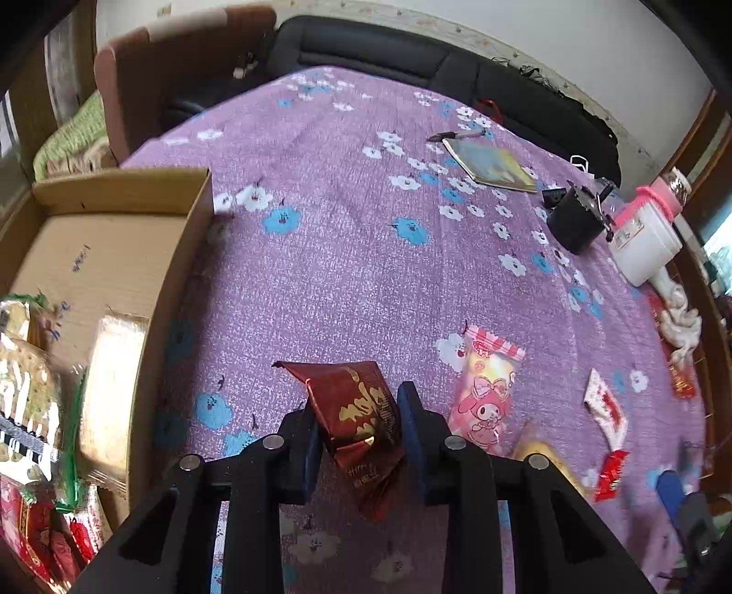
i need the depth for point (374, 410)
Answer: The distance between the lens and point (374, 410) is 11 cm.
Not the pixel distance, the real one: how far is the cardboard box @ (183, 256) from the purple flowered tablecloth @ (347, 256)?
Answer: The purple flowered tablecloth @ (347, 256) lies at a distance from the cardboard box @ (183, 256) of about 9 cm.
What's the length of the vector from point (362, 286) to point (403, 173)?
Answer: Straight-line distance, point (362, 286) to point (403, 173): 13 cm.
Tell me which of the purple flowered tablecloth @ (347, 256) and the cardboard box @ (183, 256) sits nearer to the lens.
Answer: Of the purple flowered tablecloth @ (347, 256) and the cardboard box @ (183, 256), the camera is closer to the cardboard box.
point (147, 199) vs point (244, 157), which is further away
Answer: Between point (147, 199) and point (244, 157), the object deeper in the scene is point (244, 157).
